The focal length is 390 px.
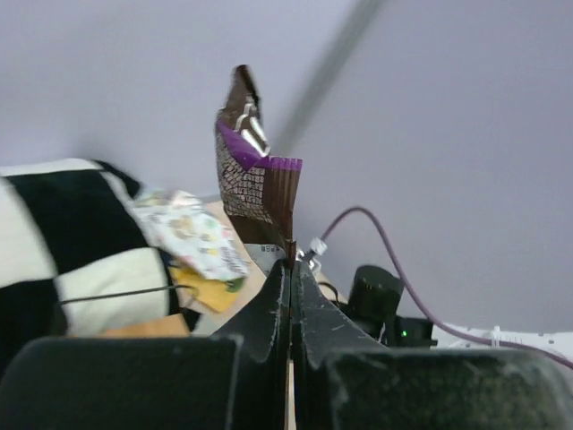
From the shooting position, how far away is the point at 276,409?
0.189 feet

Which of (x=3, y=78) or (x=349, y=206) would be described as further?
(x=349, y=206)

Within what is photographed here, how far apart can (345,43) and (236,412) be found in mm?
995

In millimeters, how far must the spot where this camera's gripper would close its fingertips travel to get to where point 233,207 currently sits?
32

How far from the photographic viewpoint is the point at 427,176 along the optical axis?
859mm

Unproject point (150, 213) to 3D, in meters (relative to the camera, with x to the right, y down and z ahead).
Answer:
(-0.280, -0.003, 0.804)

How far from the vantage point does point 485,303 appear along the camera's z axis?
832 millimetres

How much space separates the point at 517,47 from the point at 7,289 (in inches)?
34.77

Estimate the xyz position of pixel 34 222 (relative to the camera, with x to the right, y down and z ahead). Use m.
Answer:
(-0.306, 0.009, 0.469)

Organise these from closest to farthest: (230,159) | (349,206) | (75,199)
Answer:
(230,159) < (75,199) < (349,206)

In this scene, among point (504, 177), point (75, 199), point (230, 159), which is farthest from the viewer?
point (504, 177)

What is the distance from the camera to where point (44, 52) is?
0.521 meters

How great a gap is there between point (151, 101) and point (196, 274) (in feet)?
1.115

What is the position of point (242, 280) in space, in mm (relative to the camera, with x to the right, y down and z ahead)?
(-94, 140, 826)

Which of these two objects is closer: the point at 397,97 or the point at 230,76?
the point at 230,76

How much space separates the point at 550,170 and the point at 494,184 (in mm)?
98

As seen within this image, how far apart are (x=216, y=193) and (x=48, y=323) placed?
63.5 centimetres

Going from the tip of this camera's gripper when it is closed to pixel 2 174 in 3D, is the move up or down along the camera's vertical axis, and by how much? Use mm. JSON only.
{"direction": "up", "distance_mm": 72}

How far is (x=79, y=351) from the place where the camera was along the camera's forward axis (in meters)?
0.033

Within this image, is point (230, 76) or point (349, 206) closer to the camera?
point (230, 76)

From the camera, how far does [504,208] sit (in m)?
0.775

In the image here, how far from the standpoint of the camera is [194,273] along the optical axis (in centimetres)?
78.1

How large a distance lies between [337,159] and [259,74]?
0.292m

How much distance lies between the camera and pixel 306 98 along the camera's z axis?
100.0 cm

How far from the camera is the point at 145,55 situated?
0.624 meters

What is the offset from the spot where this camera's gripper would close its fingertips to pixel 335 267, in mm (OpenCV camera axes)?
(129, 121, 888)

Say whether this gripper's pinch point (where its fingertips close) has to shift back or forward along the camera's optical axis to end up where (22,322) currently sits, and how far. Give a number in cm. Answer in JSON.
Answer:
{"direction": "forward", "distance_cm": 27.1}
